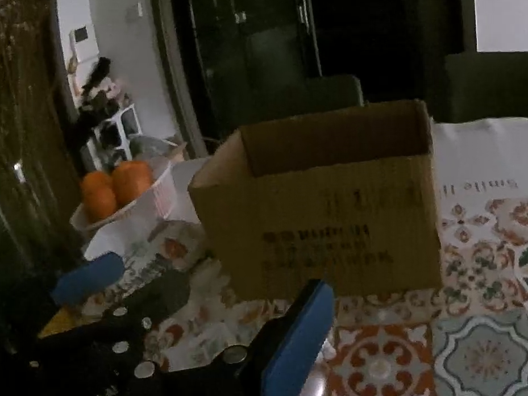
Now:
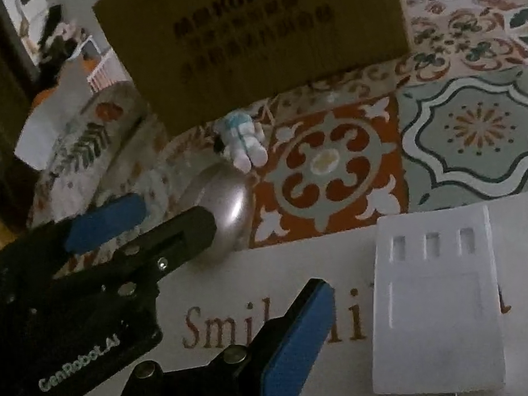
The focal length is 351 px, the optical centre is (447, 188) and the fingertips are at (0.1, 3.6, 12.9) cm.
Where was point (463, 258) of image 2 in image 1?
out of view
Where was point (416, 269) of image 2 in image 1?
out of view
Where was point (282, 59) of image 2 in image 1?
[345, 277]
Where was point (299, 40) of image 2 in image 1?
[361, 268]
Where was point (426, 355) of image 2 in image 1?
out of view
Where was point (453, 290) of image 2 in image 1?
out of view
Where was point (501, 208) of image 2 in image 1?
out of view
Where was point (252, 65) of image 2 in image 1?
[322, 275]
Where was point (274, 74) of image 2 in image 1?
[337, 284]
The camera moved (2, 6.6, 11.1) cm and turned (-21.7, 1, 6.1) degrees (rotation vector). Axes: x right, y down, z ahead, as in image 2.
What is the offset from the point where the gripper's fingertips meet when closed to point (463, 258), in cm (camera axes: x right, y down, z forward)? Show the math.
Match in image 1: out of view, so can't triangulate
Depth ≈ 13.3 cm
Right of the camera = (x − centre x) × depth / focal length = (463 − 447) × 13.3 / 351 = 0.6 cm
Down from the camera = (y − centre y) × depth / focal length = (258 − 188) × 13.3 / 351 = 2.7 cm
Offset = (right, down, depth) − fingertips = (0.6, 2.7, 13.3) − (0.1, 3.6, 12.9) = (0.5, -0.9, 0.4) cm
Between the fingers? maybe
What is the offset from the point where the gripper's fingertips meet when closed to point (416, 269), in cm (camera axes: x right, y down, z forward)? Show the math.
Match in image 1: out of view, so can't triangulate
Depth ≈ 13.3 cm
Right of the camera = (x − centre x) × depth / focal length = (416 − 447) × 13.3 / 351 = -1.2 cm
Down from the camera = (y − centre y) × depth / focal length = (269 − 188) × 13.3 / 351 = 3.1 cm
Offset = (right, down, depth) − fingertips = (-1.2, 3.1, 13.3) − (0.1, 3.6, 12.9) = (-1.3, -0.5, 0.4) cm
Between the fingers? yes
